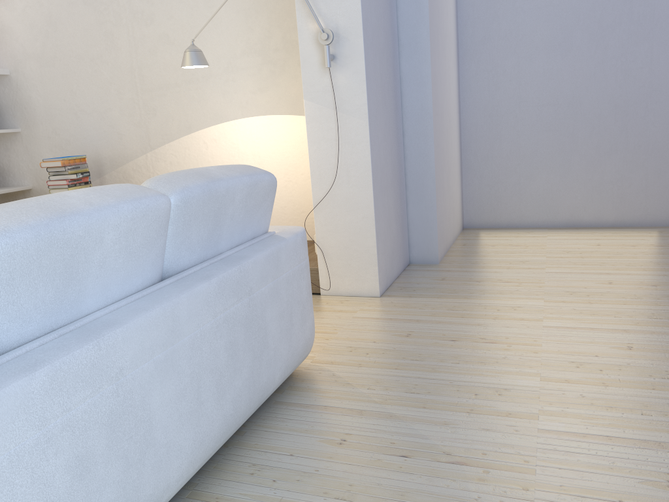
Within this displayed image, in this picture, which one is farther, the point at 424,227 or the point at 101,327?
the point at 424,227

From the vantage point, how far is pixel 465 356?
234cm

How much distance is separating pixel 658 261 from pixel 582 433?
213cm

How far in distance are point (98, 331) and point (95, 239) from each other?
208mm

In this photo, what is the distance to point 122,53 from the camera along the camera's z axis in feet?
13.8

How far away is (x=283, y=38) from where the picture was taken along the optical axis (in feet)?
12.3

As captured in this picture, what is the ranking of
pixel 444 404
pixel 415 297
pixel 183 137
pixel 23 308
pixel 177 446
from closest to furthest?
pixel 23 308, pixel 177 446, pixel 444 404, pixel 415 297, pixel 183 137

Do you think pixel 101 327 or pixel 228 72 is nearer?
pixel 101 327

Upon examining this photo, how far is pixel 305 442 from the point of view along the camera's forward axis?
1.81 meters

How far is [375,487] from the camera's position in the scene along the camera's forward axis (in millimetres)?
1563

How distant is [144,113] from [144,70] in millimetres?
300

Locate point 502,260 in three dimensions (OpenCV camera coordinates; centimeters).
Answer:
(109, 6, 374)

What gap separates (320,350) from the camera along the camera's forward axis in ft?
8.29

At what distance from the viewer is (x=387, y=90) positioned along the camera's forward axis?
3.31 meters

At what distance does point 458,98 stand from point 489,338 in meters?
2.57

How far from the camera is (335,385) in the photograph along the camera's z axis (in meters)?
2.18

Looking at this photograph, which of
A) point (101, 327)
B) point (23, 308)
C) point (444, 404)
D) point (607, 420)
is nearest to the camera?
point (23, 308)

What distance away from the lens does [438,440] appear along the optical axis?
69.5 inches

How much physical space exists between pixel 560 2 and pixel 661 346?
2.92 meters

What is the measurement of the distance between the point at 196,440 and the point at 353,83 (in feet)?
6.62

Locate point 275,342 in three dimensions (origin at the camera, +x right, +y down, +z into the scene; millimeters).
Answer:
(-201, 310, 1974)

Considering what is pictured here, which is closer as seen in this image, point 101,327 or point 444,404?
point 101,327

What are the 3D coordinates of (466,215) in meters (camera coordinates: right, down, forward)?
(1.10, -0.30, 4.81)
